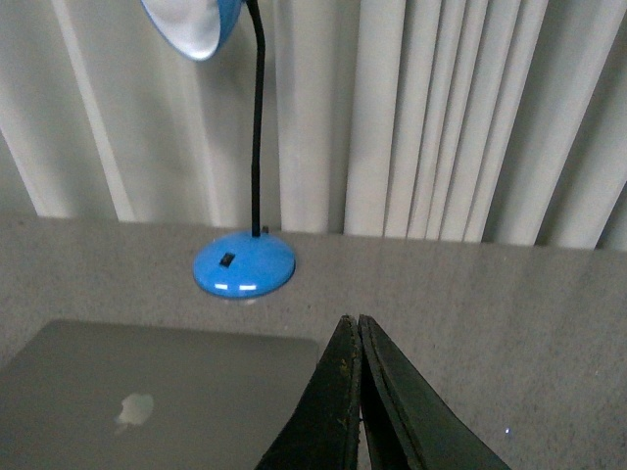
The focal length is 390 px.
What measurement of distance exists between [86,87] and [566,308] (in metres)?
0.691

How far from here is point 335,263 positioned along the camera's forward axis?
1.845 ft

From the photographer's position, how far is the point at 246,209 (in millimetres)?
649

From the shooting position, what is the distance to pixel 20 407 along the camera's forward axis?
35.4 centimetres

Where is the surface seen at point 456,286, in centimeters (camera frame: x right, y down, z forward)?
(19.1, 6.3, 52.3)

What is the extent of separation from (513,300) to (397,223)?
0.650 feet

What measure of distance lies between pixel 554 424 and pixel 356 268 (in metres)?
0.287

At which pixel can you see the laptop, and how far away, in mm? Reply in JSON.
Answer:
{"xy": [158, 401], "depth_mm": 361}

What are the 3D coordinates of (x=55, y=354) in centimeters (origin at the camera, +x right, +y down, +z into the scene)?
(-27.3, 12.2, 40.7)

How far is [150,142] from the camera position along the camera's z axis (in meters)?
0.609

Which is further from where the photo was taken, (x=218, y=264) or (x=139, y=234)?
(x=139, y=234)

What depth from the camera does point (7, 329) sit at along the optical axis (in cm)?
44.3

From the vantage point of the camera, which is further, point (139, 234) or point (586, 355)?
point (139, 234)

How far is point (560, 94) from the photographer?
0.489 metres

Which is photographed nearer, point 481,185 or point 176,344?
point 176,344

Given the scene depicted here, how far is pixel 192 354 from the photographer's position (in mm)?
408

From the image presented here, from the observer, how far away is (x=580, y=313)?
18.92 inches

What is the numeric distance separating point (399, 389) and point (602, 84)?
0.609m
